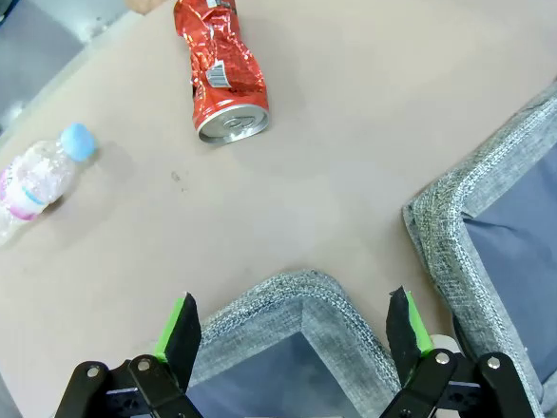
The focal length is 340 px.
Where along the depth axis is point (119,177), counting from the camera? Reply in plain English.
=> It's roughly 26.9 centimeters from the lens.
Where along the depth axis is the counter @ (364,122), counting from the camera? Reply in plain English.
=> It's roughly 24.5 centimeters from the lens.
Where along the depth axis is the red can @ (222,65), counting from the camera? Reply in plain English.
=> It's roughly 22.5 centimeters from the lens.
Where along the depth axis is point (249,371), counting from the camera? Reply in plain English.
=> It's roughly 22.9 centimeters from the lens.
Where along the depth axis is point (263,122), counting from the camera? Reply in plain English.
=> It's roughly 24.8 centimeters from the lens.
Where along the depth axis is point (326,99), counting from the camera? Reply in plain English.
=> It's roughly 25.1 centimeters from the lens.
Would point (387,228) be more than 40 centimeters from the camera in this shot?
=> nope
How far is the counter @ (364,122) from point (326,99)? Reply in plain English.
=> Roughly 3.4 centimeters.
